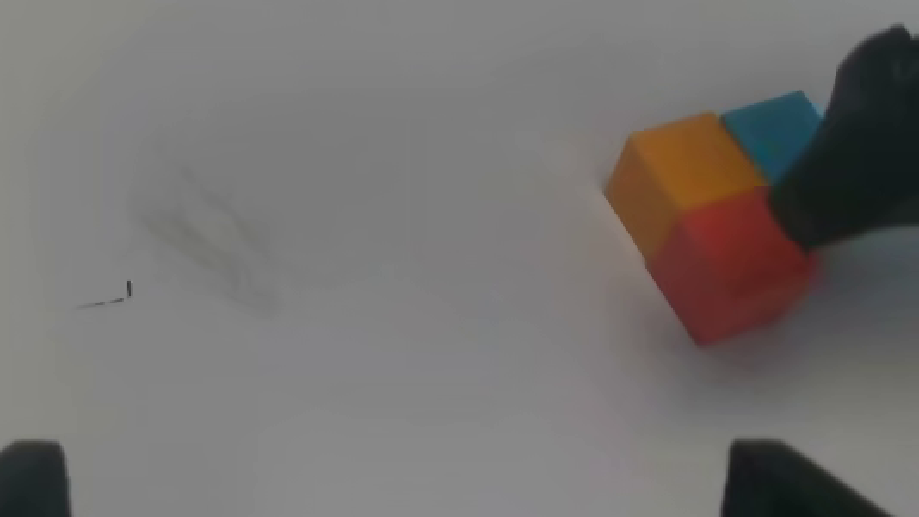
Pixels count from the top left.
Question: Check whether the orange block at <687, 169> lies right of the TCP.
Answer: yes

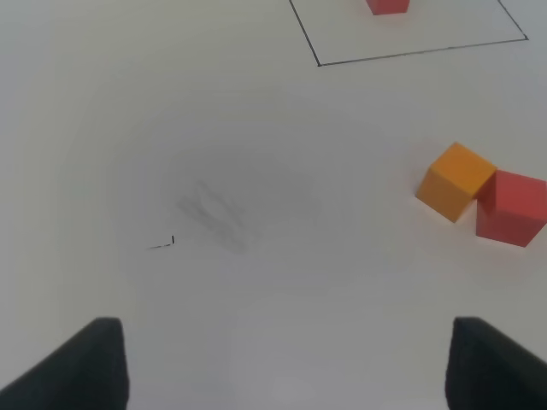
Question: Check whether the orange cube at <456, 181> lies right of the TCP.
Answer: yes

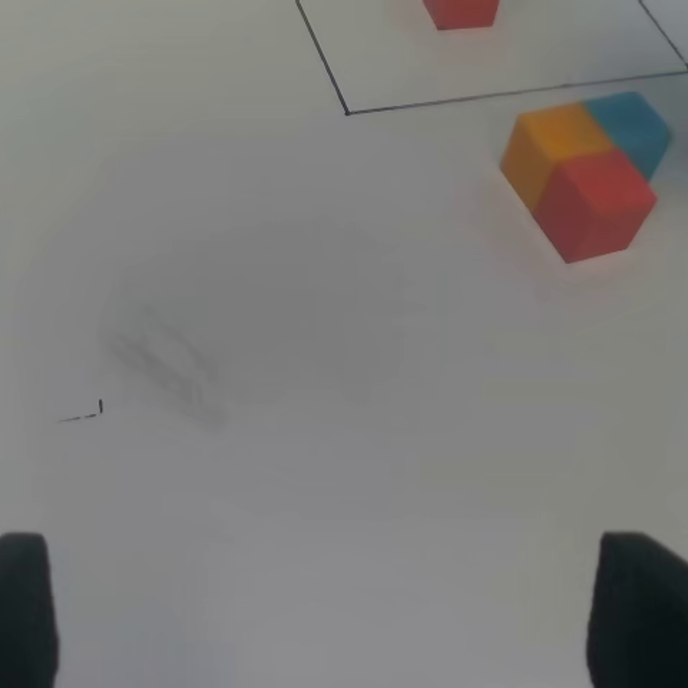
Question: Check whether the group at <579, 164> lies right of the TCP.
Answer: yes

